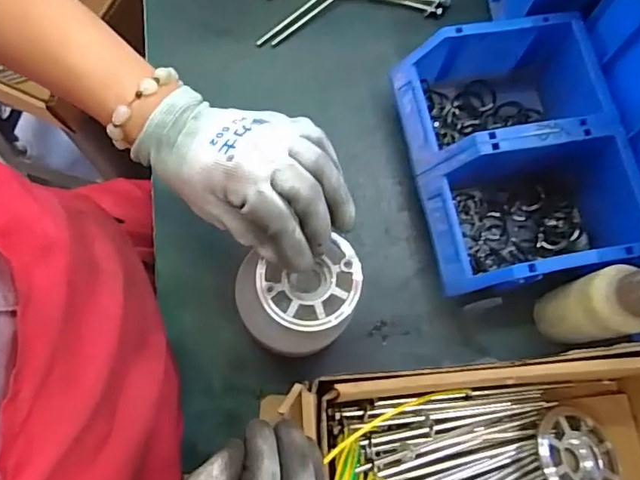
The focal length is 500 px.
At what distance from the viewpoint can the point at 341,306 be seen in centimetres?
34.7

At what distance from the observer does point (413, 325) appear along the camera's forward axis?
0.43m

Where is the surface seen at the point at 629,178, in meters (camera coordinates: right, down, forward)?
(0.249, -0.049, 0.426)

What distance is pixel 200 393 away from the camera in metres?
0.39

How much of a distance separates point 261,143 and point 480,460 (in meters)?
0.28

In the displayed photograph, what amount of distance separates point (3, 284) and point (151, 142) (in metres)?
0.14

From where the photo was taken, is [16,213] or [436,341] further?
[436,341]

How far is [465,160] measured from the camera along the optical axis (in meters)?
0.41

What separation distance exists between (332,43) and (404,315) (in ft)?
0.90

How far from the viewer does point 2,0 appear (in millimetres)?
291

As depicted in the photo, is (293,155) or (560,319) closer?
(293,155)

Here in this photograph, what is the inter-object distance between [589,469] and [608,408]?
0.06 m

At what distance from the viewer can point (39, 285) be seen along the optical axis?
219mm

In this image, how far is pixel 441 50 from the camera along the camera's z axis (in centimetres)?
44.0

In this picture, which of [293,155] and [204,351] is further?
[204,351]

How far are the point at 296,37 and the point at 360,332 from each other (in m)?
0.29

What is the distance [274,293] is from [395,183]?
176 mm

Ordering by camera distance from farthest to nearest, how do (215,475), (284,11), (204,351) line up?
(284,11) → (204,351) → (215,475)

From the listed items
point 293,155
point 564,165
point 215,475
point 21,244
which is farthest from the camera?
point 564,165

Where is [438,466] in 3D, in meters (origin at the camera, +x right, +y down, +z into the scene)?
(0.086, 0.167, 0.369)

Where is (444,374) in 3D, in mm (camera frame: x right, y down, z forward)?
(79, 87, 324)

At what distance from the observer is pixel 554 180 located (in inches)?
18.32

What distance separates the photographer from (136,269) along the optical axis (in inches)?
13.86
